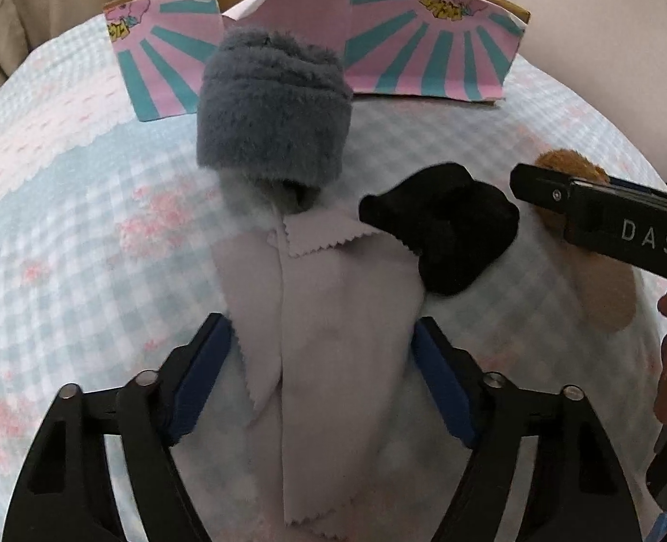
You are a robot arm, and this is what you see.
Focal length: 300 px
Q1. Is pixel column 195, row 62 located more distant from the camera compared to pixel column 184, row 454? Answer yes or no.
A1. Yes.

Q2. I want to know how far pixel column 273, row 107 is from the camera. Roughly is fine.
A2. 95 mm.

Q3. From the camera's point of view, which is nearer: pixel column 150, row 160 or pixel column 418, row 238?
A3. Pixel column 418, row 238.

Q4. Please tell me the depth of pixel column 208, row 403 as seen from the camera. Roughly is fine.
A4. 91 mm.

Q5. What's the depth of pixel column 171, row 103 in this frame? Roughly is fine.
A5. 162 mm.

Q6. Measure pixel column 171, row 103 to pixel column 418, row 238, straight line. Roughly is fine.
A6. 183 mm.

